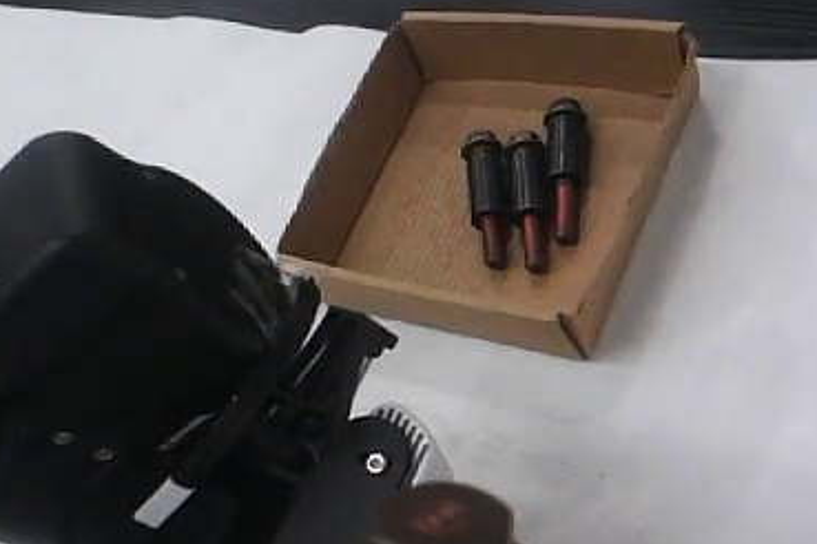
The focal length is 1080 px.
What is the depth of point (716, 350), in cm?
44.9
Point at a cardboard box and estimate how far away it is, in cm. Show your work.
Pixel: (379, 226)
Edge pixels: (426, 324), (550, 18)
Span in pixels = sqrt((550 - 426)^2 + (324 - 18)^2) = 330 px
Real span ≈ 15.9 cm
Distance = focal length * real span / span in pixels = 1080 * 15.9 / 330 = 52.0 cm
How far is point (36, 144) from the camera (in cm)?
25.3
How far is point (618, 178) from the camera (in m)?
0.506
